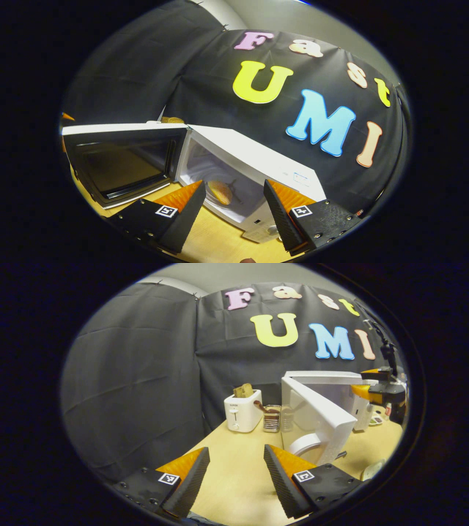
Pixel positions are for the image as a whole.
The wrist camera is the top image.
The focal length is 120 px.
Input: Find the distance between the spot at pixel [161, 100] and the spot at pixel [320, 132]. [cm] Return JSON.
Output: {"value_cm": 106.5}
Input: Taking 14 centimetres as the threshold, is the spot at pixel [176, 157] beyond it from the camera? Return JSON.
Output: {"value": true}
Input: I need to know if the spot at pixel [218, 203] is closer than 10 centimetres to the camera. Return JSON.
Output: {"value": false}
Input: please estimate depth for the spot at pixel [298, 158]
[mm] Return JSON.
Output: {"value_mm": 511}
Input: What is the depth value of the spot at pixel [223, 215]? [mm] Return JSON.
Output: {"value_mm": 255}
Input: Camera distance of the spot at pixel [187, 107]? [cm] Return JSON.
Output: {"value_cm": 76.6}
